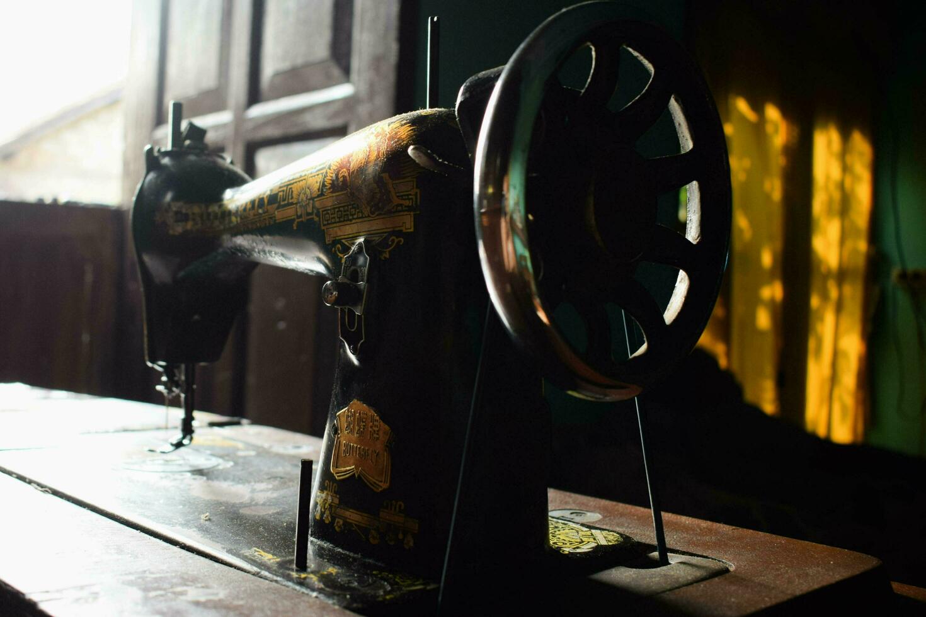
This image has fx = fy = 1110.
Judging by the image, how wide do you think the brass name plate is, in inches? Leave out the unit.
1.1
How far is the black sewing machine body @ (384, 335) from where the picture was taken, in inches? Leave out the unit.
19.6
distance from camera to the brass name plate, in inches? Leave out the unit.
19.7
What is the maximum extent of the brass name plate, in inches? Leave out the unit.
1.6
